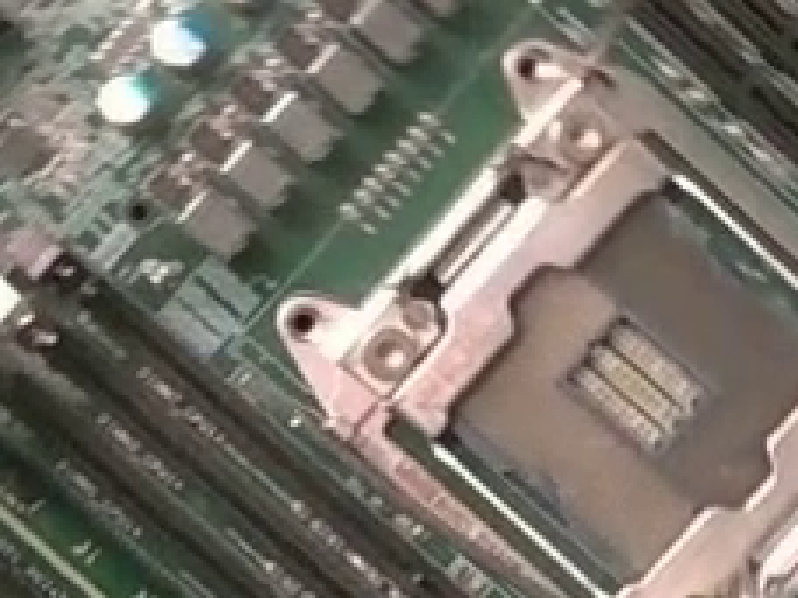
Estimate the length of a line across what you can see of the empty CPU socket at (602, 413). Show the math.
True size ≈ 7.6 cm
Opposite edges: (480, 550), (787, 208)
Size in pixels = √((787 - 480)² + (550 - 208)²) = 460 px
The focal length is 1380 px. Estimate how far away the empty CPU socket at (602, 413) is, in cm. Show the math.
Depth = focal length · true size / size in pixels = 1380 · 7.6 / 460 = 22.8 cm
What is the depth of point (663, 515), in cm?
22.6
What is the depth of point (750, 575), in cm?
22.7
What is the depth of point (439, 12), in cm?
22.1
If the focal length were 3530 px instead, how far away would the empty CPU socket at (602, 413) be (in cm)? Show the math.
Depth = focal length · true size / size in pixels = 3530 · 7.6 / 460 = 58.3 cm
